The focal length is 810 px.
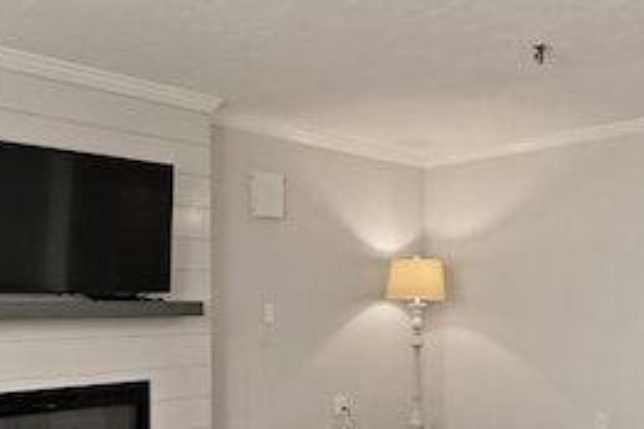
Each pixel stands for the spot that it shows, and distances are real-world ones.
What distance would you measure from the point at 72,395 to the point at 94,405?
15 centimetres

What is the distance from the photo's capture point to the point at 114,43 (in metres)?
3.69

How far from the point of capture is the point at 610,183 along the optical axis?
5291mm

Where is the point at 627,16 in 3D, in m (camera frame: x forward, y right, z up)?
(3.39, 1.24, 0.79)

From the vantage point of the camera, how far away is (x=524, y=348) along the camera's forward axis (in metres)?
5.63

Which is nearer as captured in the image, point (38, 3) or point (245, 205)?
point (38, 3)

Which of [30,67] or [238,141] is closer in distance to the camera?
[30,67]

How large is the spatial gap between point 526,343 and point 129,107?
3.14 meters

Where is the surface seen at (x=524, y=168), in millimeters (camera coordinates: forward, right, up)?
(5762, 1419, 303)

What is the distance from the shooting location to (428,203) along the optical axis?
6361 millimetres

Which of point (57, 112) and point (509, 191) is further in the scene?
point (509, 191)

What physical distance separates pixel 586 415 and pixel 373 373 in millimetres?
1489

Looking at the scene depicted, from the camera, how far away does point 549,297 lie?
18.1 feet

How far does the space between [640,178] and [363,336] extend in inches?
83.0

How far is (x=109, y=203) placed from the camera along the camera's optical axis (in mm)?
4053

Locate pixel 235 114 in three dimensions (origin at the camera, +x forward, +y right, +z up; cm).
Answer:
(499, -52, 59)

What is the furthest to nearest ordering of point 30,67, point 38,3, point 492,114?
point 492,114 > point 30,67 > point 38,3

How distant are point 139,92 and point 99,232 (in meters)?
0.80

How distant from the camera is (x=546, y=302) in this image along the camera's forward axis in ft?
18.2

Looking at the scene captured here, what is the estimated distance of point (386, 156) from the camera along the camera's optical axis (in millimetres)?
6037

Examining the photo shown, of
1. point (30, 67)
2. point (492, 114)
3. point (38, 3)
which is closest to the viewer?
point (38, 3)

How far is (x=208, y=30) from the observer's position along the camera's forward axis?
11.6 ft

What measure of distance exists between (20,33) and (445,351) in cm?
387
